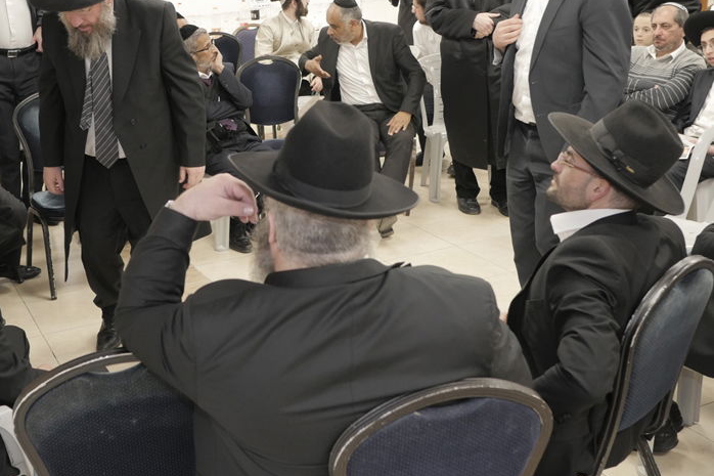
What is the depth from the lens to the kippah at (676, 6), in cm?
436.7
